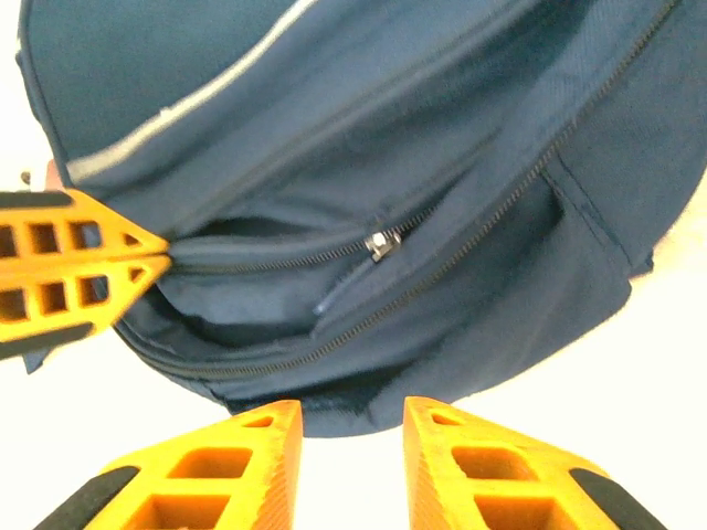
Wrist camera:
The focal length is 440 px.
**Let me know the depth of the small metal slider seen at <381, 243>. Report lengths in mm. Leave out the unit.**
151

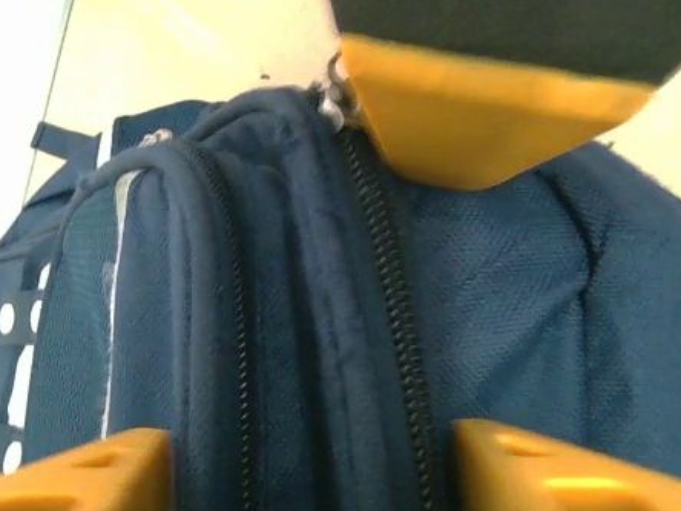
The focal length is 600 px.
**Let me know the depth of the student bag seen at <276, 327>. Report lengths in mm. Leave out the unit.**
92

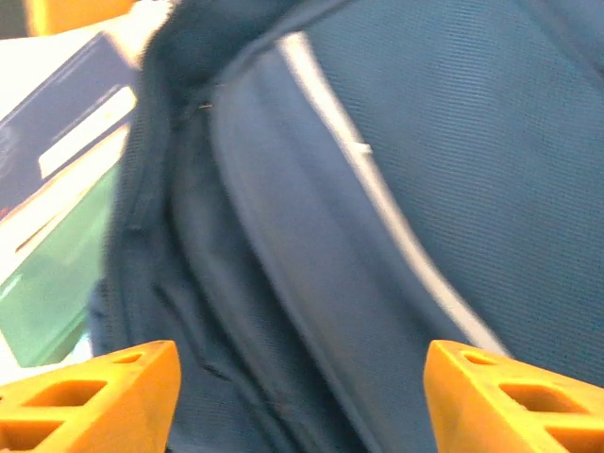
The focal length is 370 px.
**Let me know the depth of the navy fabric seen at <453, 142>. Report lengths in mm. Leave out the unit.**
156

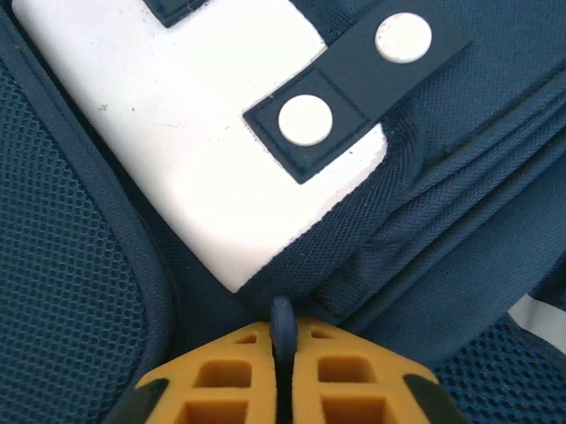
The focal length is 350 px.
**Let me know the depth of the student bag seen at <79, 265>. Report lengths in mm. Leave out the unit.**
91

